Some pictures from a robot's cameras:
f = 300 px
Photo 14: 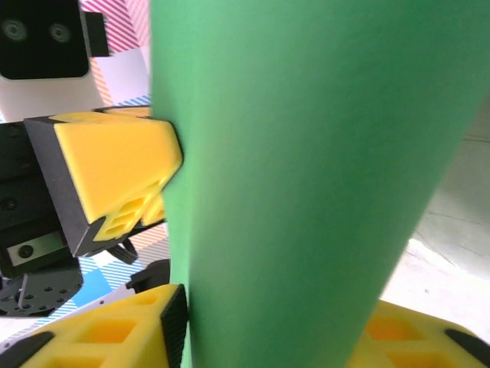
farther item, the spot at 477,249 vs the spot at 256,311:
the spot at 477,249
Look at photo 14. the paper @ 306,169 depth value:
52 mm
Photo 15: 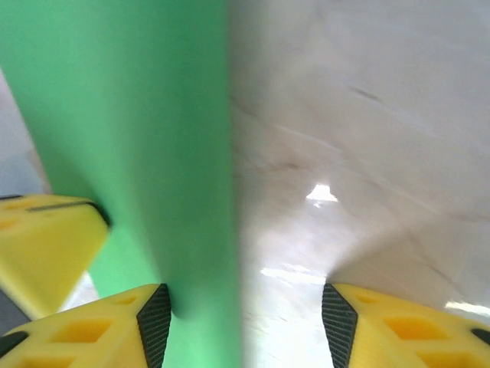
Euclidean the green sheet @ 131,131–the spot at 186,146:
20 mm
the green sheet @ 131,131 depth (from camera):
92 mm
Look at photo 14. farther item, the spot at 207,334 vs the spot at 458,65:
the spot at 207,334
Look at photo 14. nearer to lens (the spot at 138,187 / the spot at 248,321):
the spot at 248,321
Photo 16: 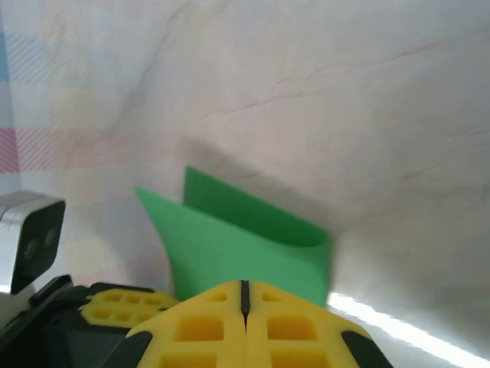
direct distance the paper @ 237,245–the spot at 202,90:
79 mm
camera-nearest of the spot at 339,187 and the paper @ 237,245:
the spot at 339,187
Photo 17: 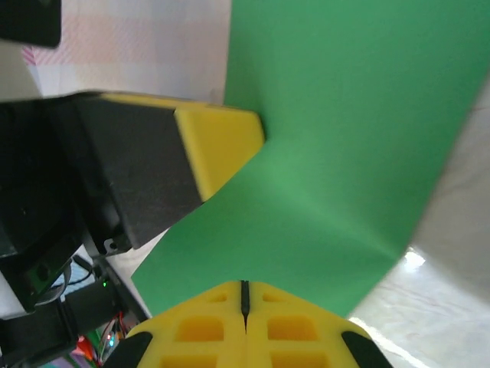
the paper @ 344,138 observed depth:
102 mm
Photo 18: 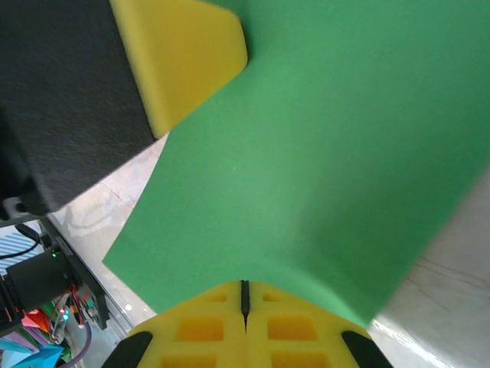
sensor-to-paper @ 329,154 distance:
84 mm
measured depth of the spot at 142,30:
67 mm
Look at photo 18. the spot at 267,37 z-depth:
87 mm
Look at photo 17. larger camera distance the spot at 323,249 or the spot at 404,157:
the spot at 323,249
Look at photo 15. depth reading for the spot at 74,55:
87 mm
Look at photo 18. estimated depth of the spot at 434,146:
66 mm
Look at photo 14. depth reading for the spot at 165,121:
99 mm
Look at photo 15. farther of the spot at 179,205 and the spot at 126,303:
the spot at 179,205
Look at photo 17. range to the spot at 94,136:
102 mm
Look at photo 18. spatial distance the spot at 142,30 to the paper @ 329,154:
56 mm
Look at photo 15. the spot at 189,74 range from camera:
75 mm
